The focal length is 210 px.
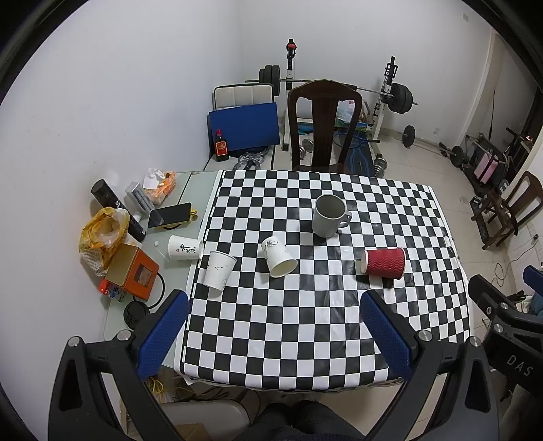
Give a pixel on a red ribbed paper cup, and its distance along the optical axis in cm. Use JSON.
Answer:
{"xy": [385, 263], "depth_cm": 47.2}

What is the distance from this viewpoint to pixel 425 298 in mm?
471

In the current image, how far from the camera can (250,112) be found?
1.18 metres

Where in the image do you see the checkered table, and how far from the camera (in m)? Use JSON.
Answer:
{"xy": [305, 326], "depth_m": 0.463}

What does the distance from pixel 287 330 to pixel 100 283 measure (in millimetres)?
529

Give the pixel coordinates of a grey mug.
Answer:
[329,216]

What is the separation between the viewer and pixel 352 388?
1.271 ft

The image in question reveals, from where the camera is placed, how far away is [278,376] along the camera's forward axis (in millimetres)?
395

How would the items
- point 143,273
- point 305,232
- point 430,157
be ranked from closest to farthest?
point 143,273 < point 305,232 < point 430,157

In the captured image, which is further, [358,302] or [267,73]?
[267,73]

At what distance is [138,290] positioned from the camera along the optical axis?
0.46 meters

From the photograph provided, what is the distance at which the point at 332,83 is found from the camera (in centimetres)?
87.4

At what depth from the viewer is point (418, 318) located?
1.450 feet

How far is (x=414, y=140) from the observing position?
2.18 m

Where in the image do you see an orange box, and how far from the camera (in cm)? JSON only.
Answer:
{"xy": [132, 276], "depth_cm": 43.5}

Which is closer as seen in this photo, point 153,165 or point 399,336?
point 399,336

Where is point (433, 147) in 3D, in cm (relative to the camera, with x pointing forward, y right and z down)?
(215.0, 227.9, -116.4)

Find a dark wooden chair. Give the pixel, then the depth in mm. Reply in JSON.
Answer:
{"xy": [322, 129], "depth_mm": 1073}

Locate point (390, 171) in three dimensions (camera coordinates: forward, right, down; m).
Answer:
(1.844, 1.200, -0.595)

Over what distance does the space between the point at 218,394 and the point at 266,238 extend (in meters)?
0.90

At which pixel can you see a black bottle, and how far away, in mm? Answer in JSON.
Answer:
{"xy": [105, 195], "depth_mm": 418}

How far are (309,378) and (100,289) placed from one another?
0.59m

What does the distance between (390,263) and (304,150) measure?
1.55 meters
